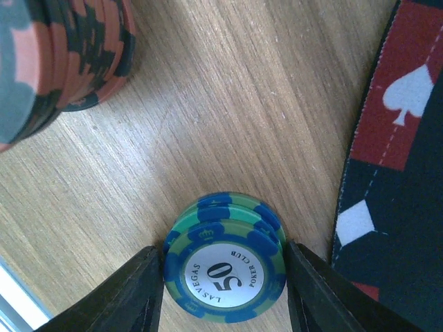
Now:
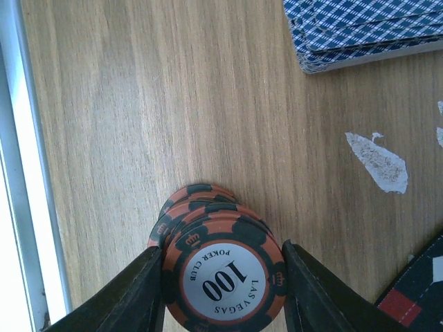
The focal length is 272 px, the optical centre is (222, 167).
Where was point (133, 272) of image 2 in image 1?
on the gripper
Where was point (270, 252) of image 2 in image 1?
moved
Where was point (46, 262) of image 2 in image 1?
out of view
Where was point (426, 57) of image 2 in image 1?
out of view
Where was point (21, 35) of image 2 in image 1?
out of view
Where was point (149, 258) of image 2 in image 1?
on the gripper
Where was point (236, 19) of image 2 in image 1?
out of view
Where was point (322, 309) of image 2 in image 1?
on the gripper
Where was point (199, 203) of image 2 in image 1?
on the gripper
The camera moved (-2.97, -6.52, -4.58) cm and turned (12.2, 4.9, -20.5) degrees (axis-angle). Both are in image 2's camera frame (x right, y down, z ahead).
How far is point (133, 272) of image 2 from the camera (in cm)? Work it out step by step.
Match in image 1: it moves with the camera, so can't triangulate
Depth by eye ≈ 7.3 cm
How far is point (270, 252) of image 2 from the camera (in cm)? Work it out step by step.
Match in image 1: it moved, so can't triangulate
Depth by eye ≈ 8.4 cm
